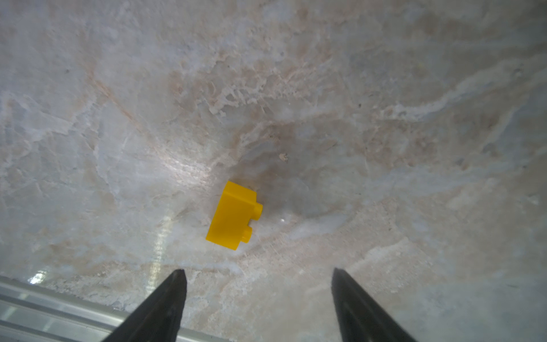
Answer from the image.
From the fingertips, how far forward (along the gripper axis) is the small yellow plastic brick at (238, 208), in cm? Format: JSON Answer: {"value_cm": 2.3}
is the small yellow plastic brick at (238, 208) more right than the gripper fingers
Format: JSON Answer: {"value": false}
